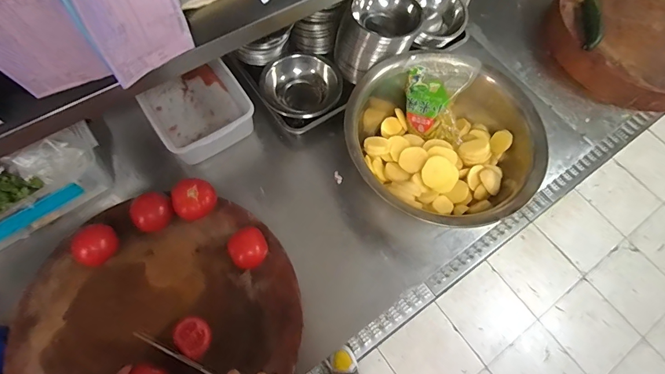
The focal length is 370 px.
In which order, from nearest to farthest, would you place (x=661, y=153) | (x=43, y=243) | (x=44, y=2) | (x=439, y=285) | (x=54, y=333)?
(x=44, y=2), (x=54, y=333), (x=43, y=243), (x=439, y=285), (x=661, y=153)

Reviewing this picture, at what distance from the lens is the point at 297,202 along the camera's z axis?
2.957 ft

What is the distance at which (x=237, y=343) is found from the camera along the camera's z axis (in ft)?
2.085

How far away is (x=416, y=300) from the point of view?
4.893ft

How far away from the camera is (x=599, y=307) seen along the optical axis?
153.3 centimetres

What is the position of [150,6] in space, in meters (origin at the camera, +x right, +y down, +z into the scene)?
(-0.249, -0.248, 0.507)

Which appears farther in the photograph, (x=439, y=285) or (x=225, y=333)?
(x=439, y=285)

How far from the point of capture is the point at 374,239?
2.750ft

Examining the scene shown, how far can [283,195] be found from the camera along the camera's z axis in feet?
2.978

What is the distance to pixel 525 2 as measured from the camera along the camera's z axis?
3.838 ft

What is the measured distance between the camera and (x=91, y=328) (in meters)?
0.654

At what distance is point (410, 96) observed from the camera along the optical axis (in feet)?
2.842

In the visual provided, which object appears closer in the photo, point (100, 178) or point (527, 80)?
point (100, 178)

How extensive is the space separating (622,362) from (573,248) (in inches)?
18.15

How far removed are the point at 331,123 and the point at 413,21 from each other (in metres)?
0.293

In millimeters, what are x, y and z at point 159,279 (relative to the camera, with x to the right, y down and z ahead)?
(-326, 174, 694)

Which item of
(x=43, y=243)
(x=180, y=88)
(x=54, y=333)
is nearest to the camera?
(x=54, y=333)

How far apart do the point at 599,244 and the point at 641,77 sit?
96.8 cm

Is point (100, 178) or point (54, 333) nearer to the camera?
point (54, 333)

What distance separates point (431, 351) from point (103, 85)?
4.554 feet

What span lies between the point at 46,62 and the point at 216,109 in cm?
42.1

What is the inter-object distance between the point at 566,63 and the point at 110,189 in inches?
47.64

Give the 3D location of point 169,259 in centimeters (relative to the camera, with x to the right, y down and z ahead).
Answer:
(-31.0, 13.7, 70.3)
